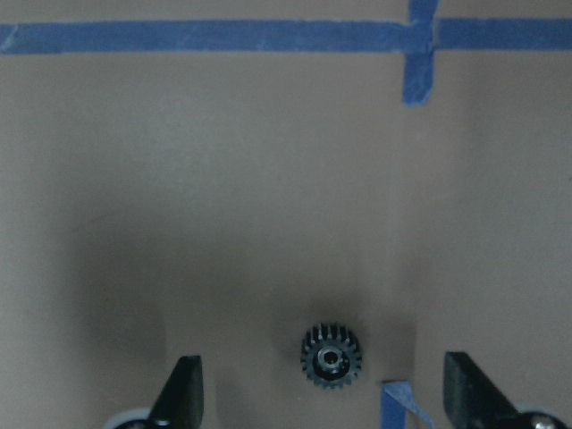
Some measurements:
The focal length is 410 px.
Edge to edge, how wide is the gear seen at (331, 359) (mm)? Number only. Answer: 22
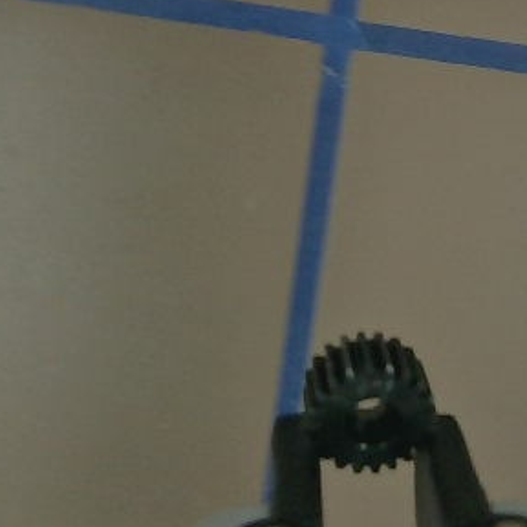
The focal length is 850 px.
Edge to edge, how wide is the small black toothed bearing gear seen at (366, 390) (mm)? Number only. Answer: 22
